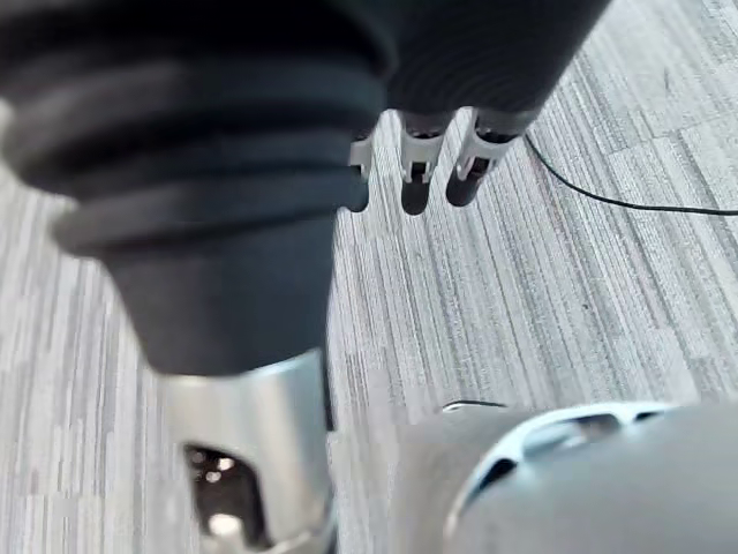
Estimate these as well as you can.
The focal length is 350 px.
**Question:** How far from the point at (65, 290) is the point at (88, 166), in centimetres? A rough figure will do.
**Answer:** 144 centimetres

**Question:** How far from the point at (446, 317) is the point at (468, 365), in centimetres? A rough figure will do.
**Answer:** 9 centimetres

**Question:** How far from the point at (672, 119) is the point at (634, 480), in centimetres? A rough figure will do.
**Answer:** 70 centimetres

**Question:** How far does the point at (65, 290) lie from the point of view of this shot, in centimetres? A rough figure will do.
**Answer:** 115 centimetres

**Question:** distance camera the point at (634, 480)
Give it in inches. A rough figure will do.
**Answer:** 5 inches

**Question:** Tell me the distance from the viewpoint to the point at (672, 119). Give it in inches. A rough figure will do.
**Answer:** 22 inches

